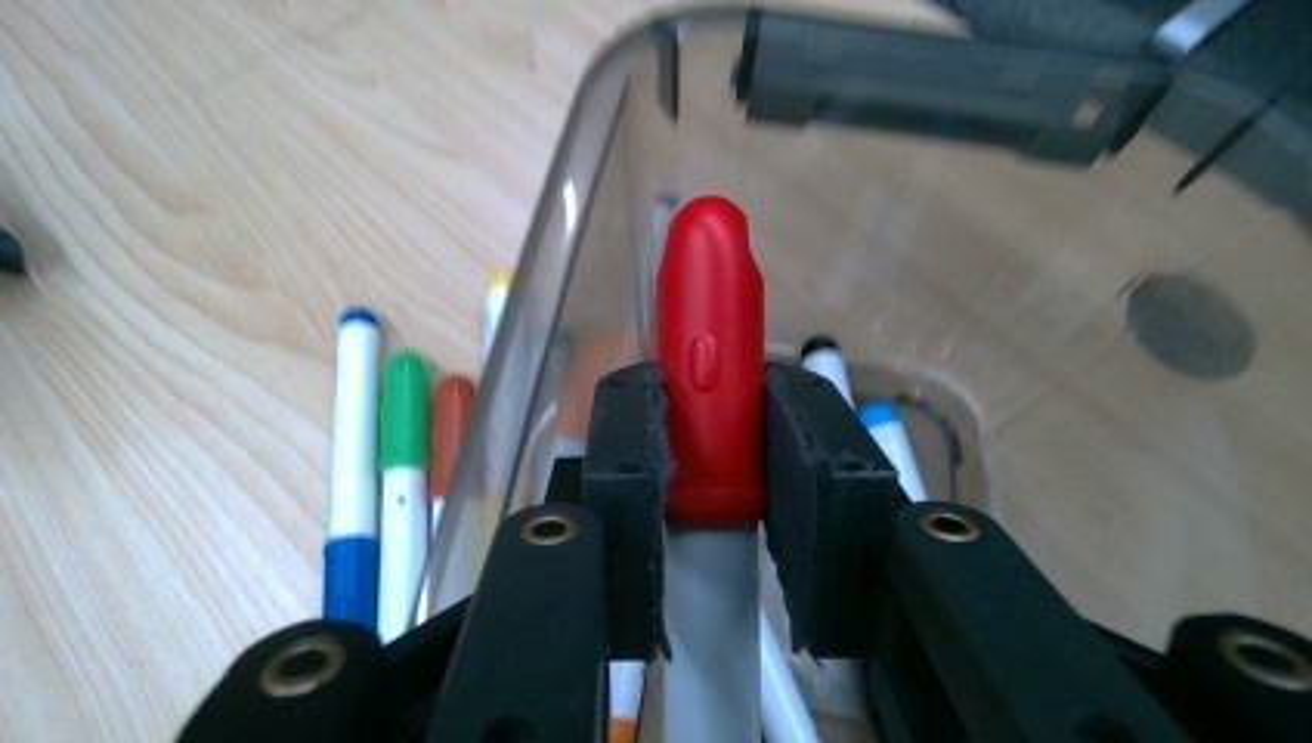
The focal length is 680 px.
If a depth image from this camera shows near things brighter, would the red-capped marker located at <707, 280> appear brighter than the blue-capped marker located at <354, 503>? Yes.
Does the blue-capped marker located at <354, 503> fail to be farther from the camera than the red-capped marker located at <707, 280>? No.
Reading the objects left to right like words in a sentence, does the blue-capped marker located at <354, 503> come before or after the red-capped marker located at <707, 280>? Before.
